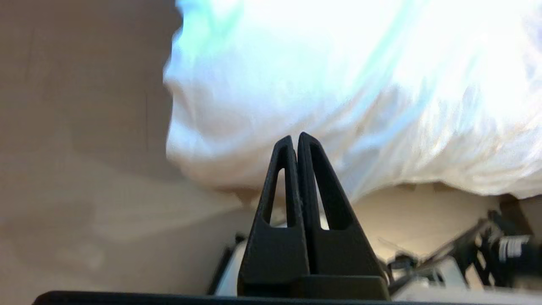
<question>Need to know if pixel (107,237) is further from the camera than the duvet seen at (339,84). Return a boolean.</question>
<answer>true</answer>
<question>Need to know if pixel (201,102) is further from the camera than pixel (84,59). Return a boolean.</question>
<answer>false</answer>
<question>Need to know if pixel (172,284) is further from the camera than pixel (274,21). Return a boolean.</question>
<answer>true</answer>
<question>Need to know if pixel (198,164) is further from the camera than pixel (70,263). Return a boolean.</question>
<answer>false</answer>
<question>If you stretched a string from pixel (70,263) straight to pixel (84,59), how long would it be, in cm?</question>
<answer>58.9 centimeters</answer>
